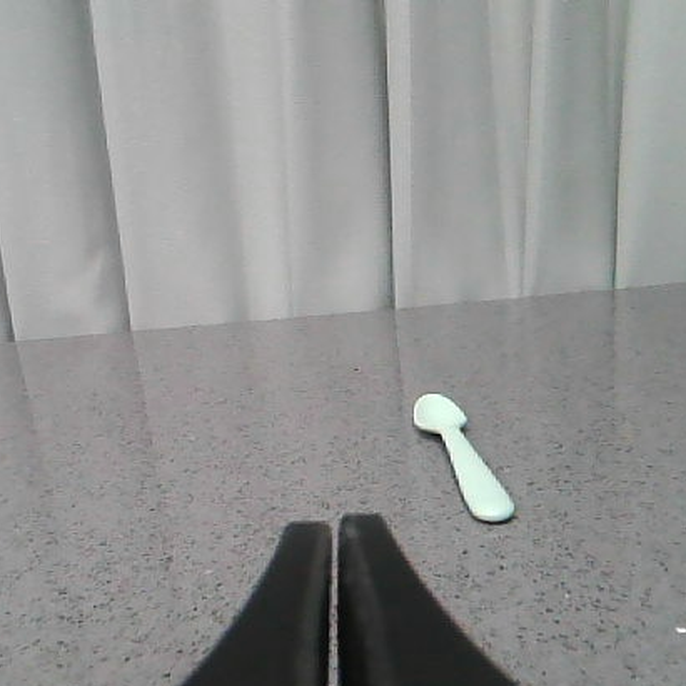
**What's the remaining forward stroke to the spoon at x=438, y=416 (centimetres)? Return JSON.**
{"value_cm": 36.9}

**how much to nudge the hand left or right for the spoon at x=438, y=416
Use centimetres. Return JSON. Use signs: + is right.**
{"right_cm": 7.5}

